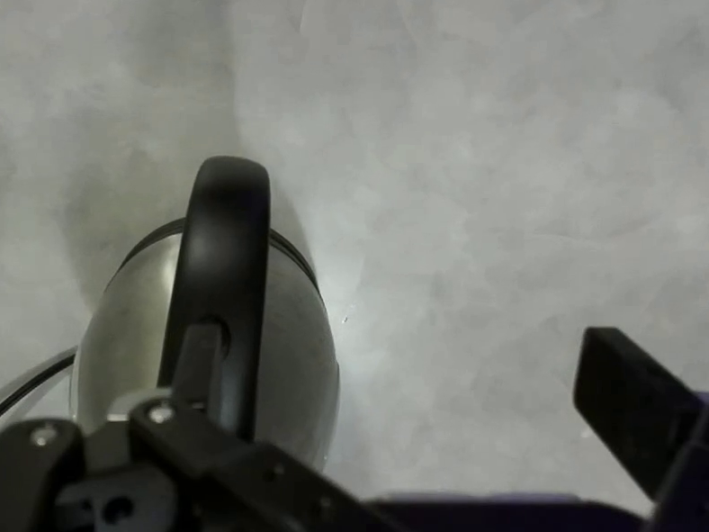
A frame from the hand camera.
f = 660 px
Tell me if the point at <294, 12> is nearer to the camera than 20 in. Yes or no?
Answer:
yes
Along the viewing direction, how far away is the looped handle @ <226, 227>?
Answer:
about 10.4 in
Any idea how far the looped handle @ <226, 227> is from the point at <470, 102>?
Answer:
about 10.3 in
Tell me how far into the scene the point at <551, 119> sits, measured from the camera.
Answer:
about 18.9 in
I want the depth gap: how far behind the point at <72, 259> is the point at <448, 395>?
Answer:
about 2.8 in
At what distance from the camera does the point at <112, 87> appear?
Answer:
about 17.0 in
